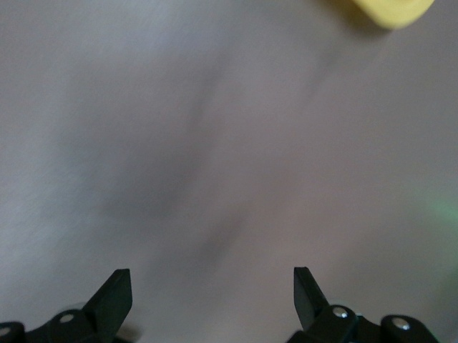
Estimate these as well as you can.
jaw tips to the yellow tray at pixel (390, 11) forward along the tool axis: 7 cm
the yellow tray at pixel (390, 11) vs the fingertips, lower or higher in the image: higher
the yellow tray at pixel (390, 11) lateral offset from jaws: right by 14 cm
